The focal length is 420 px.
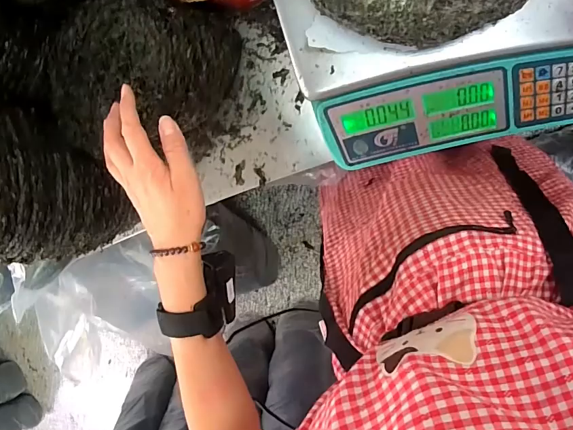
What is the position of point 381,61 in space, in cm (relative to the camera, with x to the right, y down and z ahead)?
(7.8, -13.6, 34.2)

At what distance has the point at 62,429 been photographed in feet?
7.387

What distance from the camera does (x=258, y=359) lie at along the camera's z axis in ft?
4.515

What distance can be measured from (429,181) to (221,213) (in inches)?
28.30

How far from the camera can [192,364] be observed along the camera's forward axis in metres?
0.345

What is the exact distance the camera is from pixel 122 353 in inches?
70.87

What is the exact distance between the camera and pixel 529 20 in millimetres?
296

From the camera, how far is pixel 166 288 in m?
0.345

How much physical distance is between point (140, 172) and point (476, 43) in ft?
1.007

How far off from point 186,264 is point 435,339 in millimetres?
207

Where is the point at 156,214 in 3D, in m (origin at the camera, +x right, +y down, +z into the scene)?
(-0.110, -0.002, 0.342)

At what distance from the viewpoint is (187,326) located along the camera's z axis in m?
0.342

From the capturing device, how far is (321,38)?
35.1 cm

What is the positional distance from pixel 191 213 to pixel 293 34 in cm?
18.2

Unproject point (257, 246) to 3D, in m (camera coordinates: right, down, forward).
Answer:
(-0.089, 0.095, 1.288)

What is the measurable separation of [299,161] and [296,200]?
2.456 feet

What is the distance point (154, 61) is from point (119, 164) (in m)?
0.133

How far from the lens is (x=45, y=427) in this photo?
2286 millimetres
